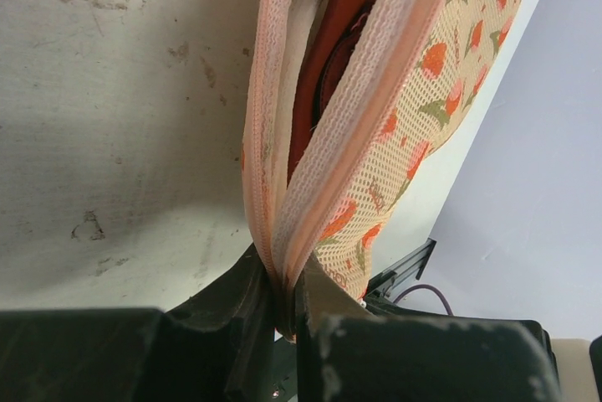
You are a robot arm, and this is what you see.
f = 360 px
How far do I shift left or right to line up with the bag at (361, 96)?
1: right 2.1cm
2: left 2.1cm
1: right 2.1cm
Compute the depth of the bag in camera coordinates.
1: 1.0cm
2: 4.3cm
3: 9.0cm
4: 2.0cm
3: 9.0cm
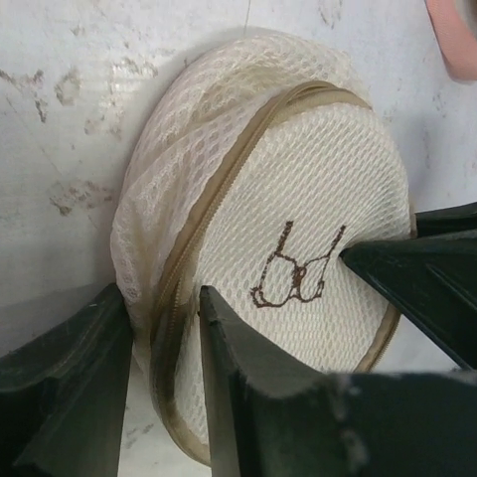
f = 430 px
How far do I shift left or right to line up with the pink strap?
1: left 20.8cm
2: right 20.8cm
2: right 20.8cm
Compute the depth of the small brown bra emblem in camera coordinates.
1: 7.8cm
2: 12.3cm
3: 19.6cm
3: 19.6cm
